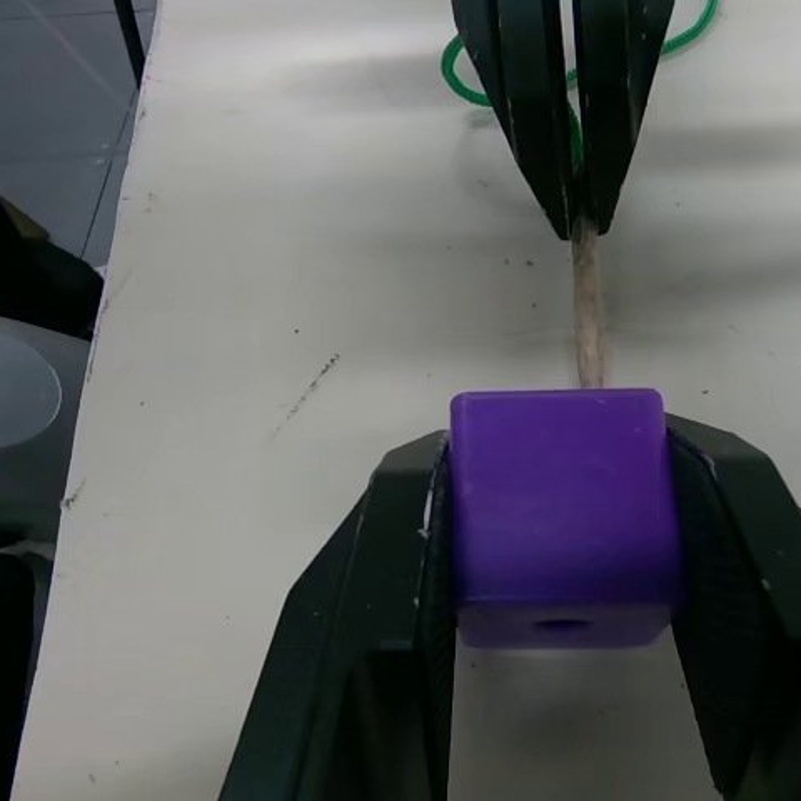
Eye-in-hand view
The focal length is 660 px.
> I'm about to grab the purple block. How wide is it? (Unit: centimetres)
3 cm
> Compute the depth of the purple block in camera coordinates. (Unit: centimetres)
8 cm
